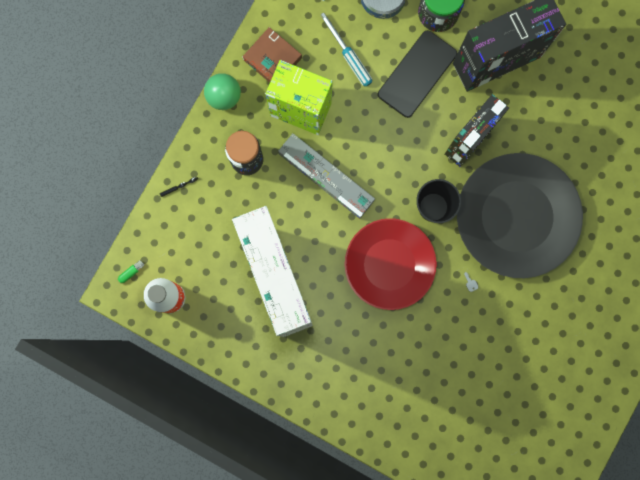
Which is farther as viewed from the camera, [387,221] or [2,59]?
[2,59]

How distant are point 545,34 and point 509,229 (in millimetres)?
360

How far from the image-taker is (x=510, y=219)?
1.829 meters

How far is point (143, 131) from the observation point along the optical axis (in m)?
2.603

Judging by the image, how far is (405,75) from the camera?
72.91 inches

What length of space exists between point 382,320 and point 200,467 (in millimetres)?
917

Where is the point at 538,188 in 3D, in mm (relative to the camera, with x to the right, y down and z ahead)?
(399, -94, 1835)

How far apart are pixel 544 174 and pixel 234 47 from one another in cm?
61.6

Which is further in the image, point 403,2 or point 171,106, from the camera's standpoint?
point 171,106

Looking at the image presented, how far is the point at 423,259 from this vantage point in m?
1.814

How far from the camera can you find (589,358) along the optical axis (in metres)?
1.807

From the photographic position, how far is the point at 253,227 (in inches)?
59.77

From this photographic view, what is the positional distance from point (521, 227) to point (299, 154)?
42.5cm

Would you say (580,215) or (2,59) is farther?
(2,59)

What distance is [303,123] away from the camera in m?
1.797

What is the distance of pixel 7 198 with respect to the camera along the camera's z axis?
2.585m

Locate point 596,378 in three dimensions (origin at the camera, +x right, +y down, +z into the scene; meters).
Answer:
(0.496, 0.249, 1.804)
